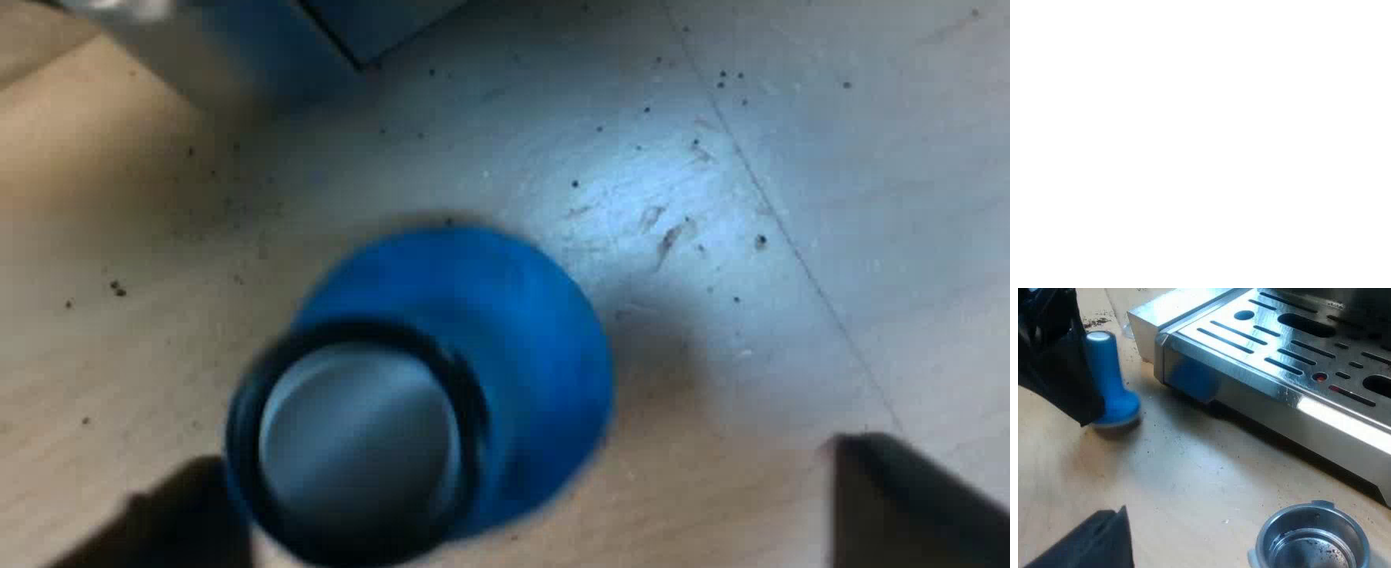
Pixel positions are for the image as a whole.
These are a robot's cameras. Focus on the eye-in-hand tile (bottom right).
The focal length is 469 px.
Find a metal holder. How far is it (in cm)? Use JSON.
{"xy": [1312, 548], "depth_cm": 27.2}
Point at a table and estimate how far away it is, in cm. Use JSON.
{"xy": [1198, 475], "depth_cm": 35.0}
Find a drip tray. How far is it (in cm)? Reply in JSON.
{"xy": [1329, 367], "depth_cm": 34.0}
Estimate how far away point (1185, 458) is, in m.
0.365
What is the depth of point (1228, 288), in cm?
46.9
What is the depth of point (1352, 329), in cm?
37.9
